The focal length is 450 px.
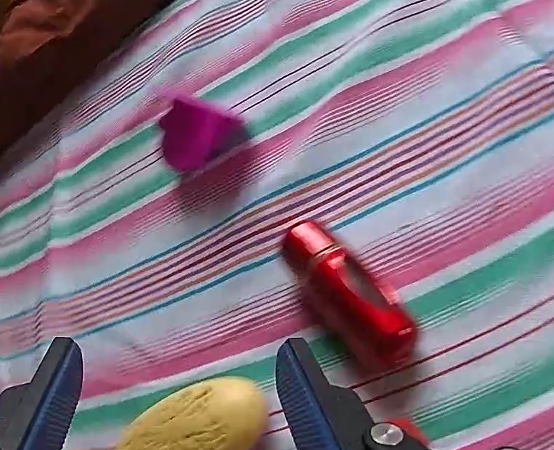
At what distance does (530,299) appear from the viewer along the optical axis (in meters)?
0.156

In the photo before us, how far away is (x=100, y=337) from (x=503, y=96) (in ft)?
0.831

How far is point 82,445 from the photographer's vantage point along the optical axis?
207 mm

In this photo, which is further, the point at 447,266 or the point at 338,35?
the point at 338,35

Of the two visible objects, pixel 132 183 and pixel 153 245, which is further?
pixel 132 183

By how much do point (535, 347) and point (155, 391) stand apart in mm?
175

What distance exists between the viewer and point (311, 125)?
23.7 centimetres

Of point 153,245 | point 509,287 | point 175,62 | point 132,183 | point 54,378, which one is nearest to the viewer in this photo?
point 54,378

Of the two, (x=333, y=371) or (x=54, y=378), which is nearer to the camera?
(x=54, y=378)

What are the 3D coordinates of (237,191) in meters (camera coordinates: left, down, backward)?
(0.022, -0.018, -0.243)

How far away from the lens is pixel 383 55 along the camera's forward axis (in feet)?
0.772

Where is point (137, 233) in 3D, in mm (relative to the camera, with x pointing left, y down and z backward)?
(84, 5, -261)

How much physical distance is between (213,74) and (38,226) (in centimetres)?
17.7

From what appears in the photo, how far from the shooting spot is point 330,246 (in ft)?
0.594

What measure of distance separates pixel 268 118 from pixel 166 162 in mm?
65

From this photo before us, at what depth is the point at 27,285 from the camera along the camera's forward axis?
0.284 m

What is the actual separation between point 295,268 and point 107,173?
176mm

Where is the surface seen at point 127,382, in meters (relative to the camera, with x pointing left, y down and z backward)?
(0.076, 0.084, -0.216)

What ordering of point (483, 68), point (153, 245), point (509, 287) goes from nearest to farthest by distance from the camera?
point (509, 287) < point (483, 68) < point (153, 245)

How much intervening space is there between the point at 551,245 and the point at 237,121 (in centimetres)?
17.2

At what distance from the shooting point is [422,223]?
0.190m

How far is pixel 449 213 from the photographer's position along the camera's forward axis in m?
0.187

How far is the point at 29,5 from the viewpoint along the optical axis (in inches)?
14.26
